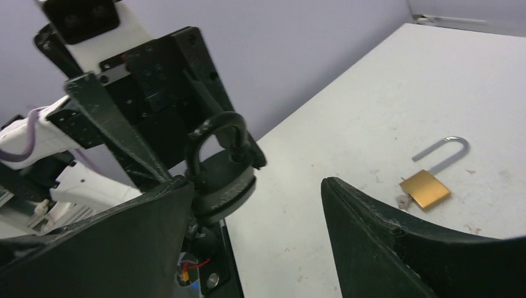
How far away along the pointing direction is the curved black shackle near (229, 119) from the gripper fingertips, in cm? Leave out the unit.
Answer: 2.5
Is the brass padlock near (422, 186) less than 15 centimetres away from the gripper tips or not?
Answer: No.
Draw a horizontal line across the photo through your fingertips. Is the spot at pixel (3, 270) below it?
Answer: Yes.
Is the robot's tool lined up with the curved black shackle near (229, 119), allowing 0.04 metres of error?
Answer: Yes.
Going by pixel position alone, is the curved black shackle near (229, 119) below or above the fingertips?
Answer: Above.
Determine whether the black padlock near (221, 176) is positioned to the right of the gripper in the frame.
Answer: No.
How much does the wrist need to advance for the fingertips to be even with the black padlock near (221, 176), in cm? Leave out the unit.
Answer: 2.1
